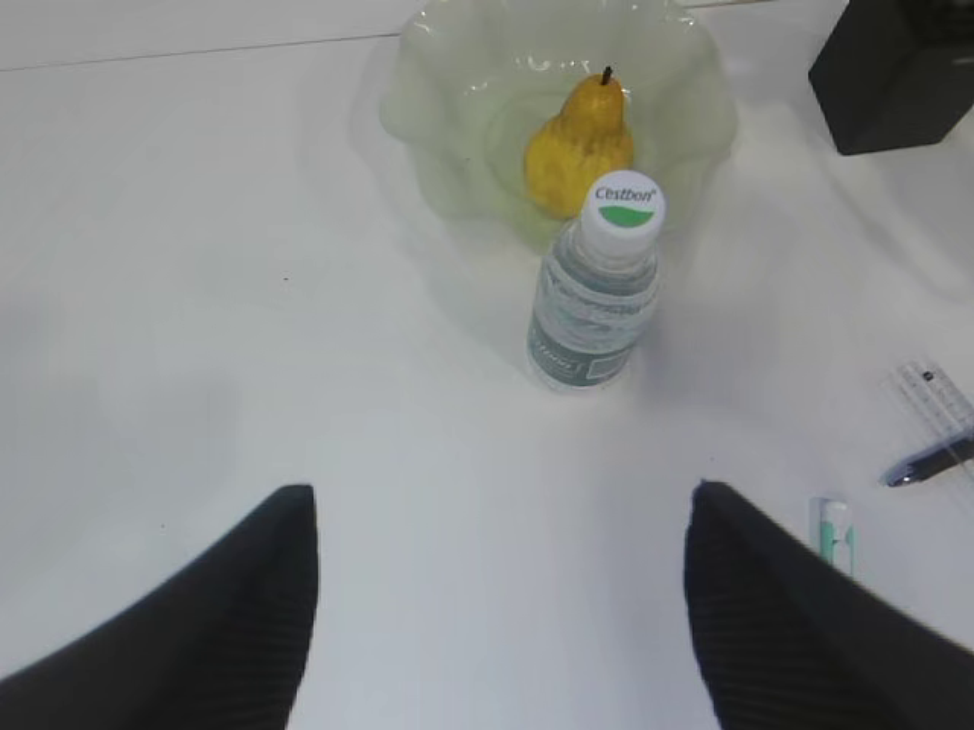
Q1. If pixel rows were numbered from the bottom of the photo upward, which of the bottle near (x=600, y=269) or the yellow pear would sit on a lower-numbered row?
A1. the bottle

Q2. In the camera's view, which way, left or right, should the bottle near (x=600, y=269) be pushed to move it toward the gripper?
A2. left

